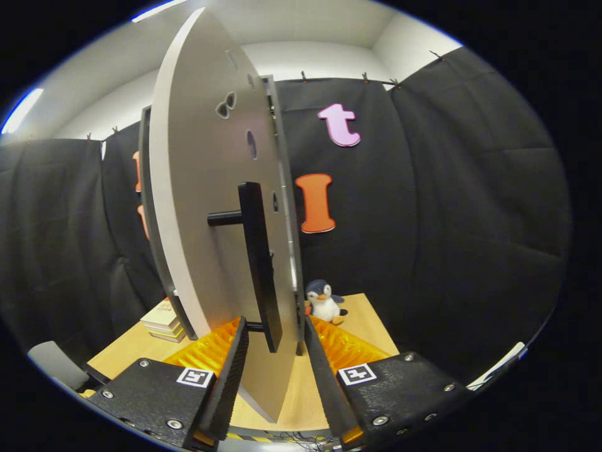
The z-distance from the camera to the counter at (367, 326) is 610 millimeters.
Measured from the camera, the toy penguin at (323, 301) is 647 millimeters away.
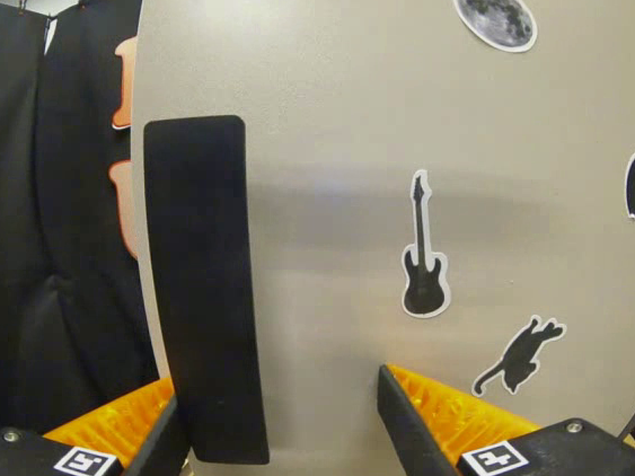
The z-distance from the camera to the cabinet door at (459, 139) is 138 millimeters.
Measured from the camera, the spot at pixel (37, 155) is 779 millimeters away.
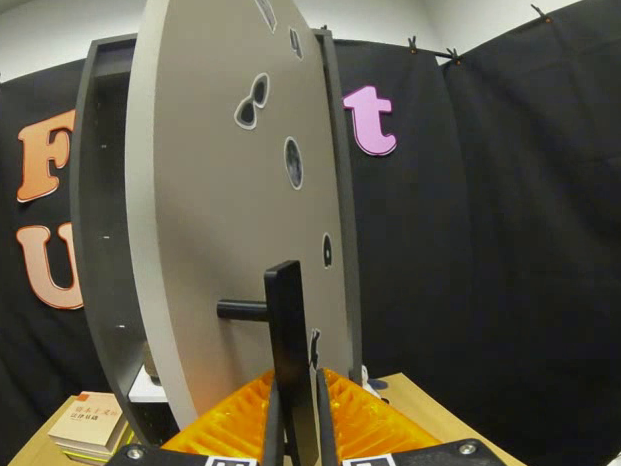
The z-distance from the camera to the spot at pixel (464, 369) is 1000 millimeters.
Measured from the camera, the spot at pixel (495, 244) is 947 millimeters away.
